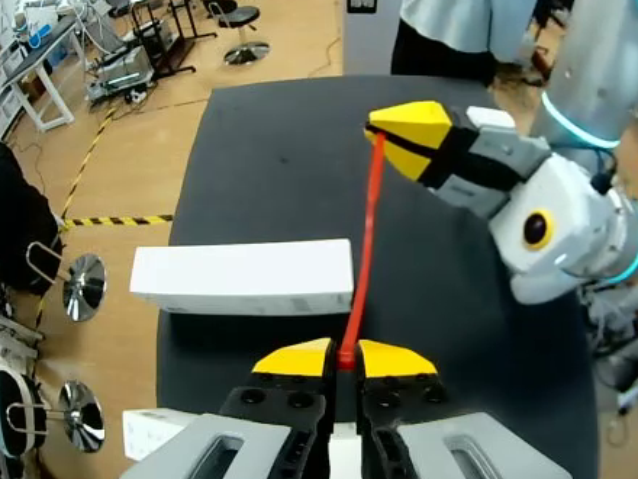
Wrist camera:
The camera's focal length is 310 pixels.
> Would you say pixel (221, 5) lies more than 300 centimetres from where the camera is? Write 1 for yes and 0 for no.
0
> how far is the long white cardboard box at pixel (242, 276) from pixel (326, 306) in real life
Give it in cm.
about 11.3 centimetres
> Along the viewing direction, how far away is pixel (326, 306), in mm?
about 380 millimetres
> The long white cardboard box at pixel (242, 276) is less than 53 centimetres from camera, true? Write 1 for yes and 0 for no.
1
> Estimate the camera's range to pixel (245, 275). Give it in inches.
about 13.2 inches
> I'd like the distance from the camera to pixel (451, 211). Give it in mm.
about 477 millimetres
